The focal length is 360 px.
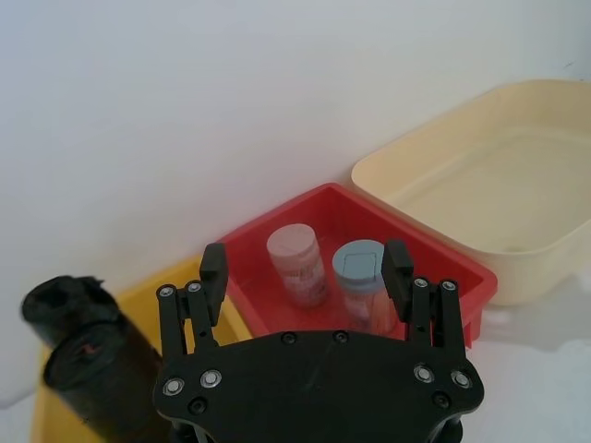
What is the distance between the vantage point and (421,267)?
1.182 feet

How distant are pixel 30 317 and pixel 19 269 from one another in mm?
109

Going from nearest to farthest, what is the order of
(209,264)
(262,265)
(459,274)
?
1. (209,264)
2. (459,274)
3. (262,265)

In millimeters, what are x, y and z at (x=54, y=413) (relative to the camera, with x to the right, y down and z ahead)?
(-210, 167, 313)

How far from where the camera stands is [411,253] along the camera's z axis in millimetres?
365

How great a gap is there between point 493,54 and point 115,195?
1.861 feet

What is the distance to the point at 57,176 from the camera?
0.321 meters

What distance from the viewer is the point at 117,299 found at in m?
0.380

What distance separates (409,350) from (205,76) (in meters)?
0.334

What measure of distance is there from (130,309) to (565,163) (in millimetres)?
601

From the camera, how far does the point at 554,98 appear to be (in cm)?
54.1

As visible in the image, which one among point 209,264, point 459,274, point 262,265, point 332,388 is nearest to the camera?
point 332,388

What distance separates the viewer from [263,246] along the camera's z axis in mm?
451

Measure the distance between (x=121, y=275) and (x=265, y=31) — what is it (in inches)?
11.67

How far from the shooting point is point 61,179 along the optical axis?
32.3 cm

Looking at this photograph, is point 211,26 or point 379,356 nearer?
point 379,356

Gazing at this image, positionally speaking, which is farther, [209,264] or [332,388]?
[209,264]

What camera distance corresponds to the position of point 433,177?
0.562m

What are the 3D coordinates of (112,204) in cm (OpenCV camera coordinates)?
(-17.9, -1.8, 35.3)

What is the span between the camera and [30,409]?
380 mm

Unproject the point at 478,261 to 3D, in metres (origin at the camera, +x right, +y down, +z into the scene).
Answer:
(0.159, 0.034, 0.312)

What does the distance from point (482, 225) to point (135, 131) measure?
419mm
